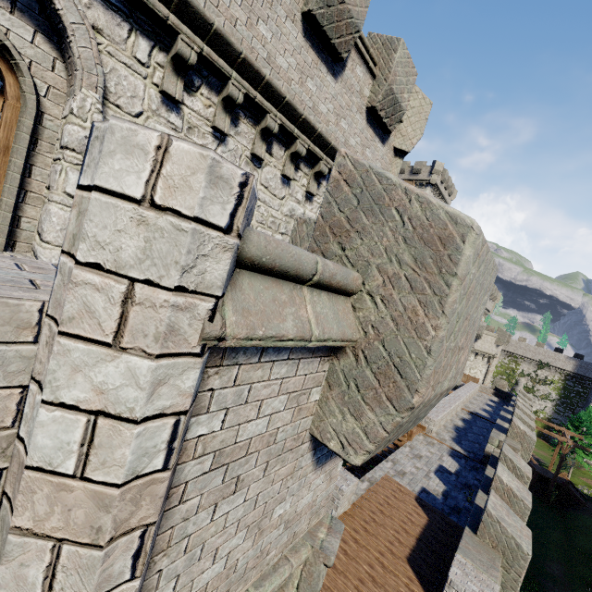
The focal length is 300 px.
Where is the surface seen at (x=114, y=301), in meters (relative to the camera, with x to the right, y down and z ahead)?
(-0.61, 0.02, 0.99)

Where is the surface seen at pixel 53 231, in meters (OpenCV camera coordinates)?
(-3.38, -0.89, 4.12)

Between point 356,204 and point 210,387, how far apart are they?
170 cm

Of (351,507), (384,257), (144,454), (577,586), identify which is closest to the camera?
(144,454)

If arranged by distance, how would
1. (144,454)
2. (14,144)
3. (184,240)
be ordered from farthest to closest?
(14,144)
(144,454)
(184,240)

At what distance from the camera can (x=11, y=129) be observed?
4.05 m

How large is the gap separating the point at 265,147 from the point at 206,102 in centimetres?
147

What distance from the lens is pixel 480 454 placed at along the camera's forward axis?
56.5 feet

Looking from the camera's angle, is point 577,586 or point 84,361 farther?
point 577,586

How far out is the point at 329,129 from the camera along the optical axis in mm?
7449

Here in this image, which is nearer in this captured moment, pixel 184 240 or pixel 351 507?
pixel 184 240

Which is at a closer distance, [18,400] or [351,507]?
[18,400]

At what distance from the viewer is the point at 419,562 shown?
8.49 m

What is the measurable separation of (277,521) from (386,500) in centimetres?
1067

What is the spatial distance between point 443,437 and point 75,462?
2135 centimetres

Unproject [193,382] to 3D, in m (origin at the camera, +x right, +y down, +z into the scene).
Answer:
(-0.41, 0.34, 1.17)

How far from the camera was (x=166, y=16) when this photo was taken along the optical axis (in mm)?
4363

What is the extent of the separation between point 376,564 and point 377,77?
43.6 ft

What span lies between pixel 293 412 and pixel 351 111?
8286 mm

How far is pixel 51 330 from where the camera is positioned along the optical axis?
1.08 metres

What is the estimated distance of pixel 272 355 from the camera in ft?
5.53

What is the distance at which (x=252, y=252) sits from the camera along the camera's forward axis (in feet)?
4.37

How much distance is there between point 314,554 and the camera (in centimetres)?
274
